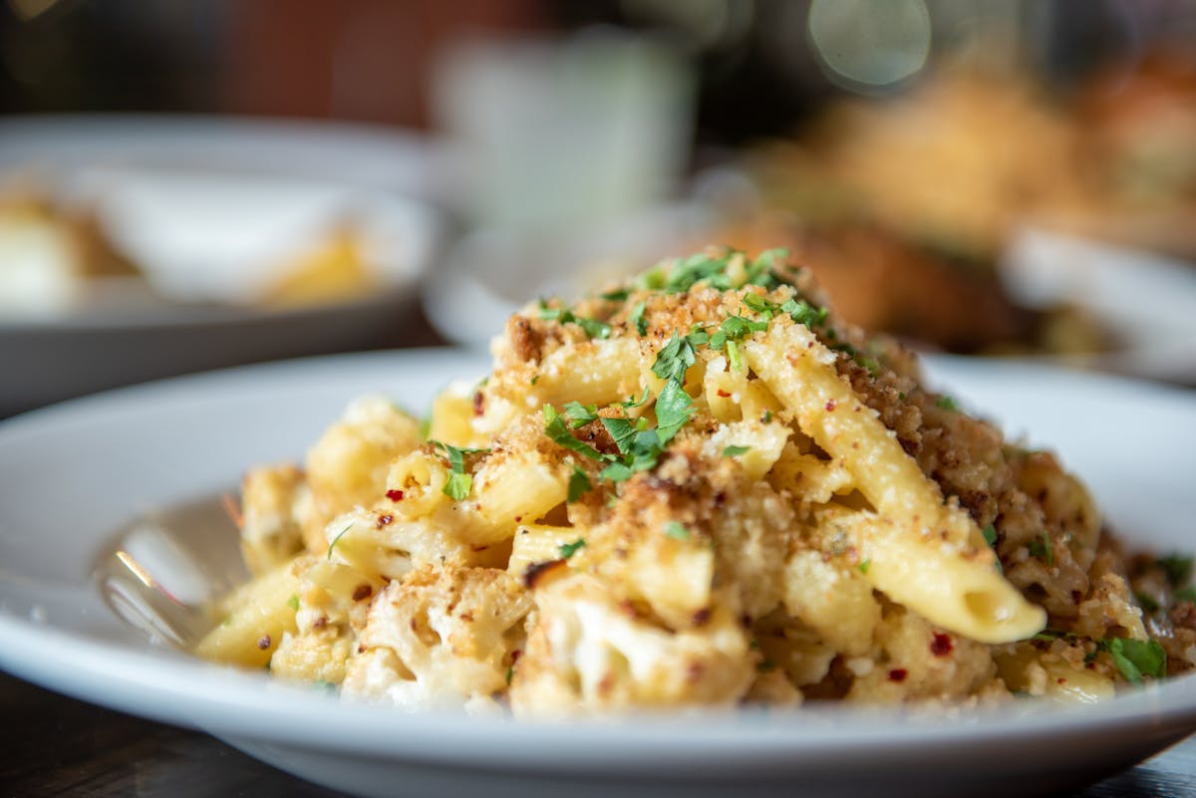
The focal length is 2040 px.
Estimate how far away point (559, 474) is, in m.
0.320
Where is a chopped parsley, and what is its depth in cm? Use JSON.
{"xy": [574, 319], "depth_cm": 36.1}
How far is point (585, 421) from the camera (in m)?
0.333
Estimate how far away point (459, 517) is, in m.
0.329
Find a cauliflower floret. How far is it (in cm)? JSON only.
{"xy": [623, 655], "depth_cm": 28.9}
